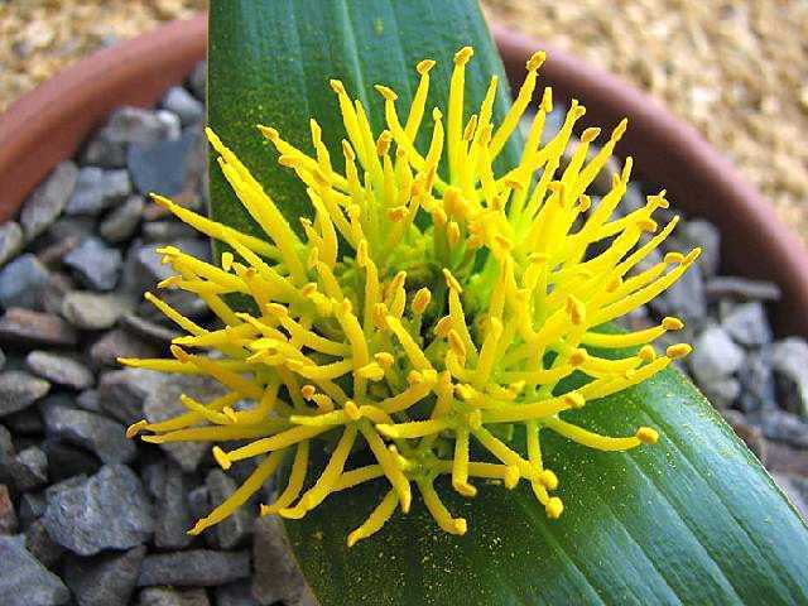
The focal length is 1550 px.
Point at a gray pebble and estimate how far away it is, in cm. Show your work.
Position in the image: (195, 568)
Edge pixels: (140, 571), (249, 564)
Size in the image = √((249 - 140)² + (571 - 564)²) = 109 px
Actual size ≈ 1.2 cm
Distance = focal length × actual size / size in the image = 1550 × 1.2 / 109 = 17.1 cm
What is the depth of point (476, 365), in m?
0.14
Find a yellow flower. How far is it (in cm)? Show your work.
Position in the image: (414, 309)
Edge pixels: (131, 431), (667, 203)
Size in the image = √((667 - 131)² + (431 - 203)²) = 582 px
Actual size ≈ 5.3 cm
Distance = focal length × actual size / size in the image = 1550 × 5.3 / 582 = 14.1 cm
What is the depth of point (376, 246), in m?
0.15
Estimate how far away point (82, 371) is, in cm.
18.4
